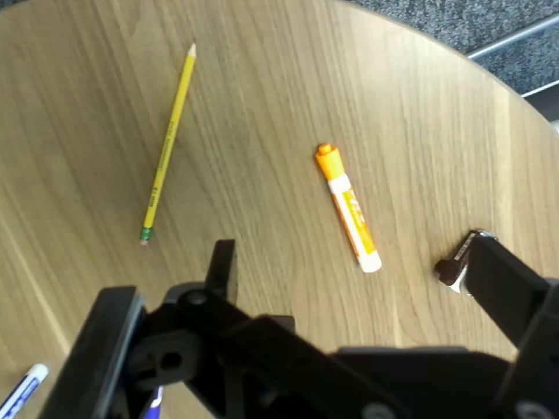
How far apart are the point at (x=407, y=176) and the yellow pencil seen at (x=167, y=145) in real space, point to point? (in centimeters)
20.8 cm.
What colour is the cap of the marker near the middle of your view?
Orange.
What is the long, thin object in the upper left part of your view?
It is a yellow pencil.
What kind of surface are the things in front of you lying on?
They are lying on a wooden tabletop with a curved edge.
